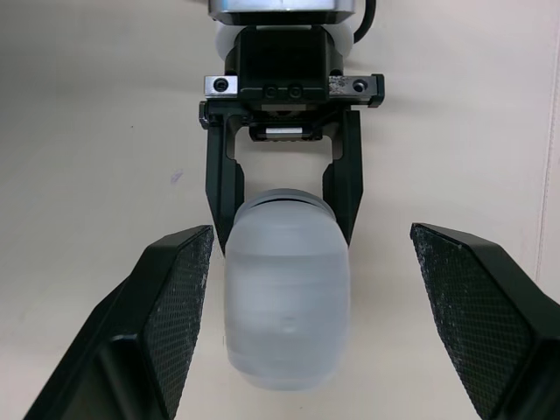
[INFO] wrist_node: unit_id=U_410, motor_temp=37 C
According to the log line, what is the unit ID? The unit ID is U_410.
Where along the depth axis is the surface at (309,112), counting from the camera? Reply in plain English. From the lens, the surface at (309,112) is about 6.3 in away.
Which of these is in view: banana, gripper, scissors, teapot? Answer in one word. Gripper
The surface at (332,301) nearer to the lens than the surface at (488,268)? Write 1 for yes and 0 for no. 0
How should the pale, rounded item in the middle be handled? Grip it gently but firmly on both sides, as its smooth surface could slip.
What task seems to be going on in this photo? Robot gripper handling an object
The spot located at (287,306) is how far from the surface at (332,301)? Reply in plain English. distance from the surface at (332,301) to the spot located at (287,306) is roughly 0.6 in
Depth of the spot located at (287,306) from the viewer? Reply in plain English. The spot located at (287,306) has a depth from the camera of 4.3 in.
